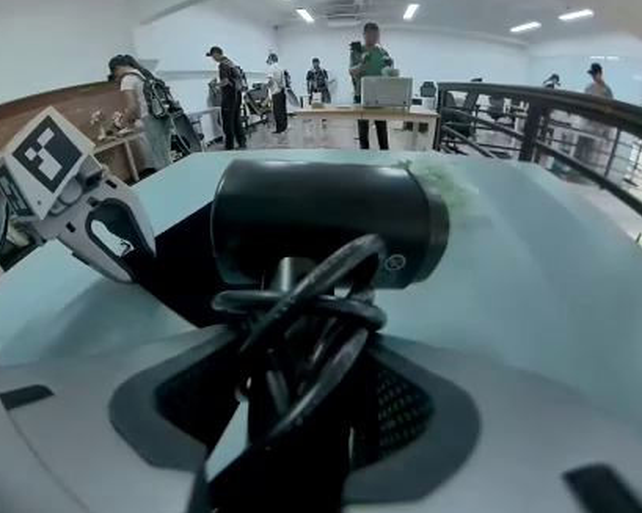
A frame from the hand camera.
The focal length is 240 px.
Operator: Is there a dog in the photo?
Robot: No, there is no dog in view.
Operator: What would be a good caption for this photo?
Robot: A black hair dryer with a bundled cord sits in front of a gripper, with several people standing in a bright room behind.
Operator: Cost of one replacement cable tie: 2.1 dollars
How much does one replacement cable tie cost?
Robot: One replacement cable tie costs 2.1 dollars.
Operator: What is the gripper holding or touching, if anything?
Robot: A black hair dryer with its cord
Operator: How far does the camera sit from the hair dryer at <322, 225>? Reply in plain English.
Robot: Its depth is about 10.7 cm.
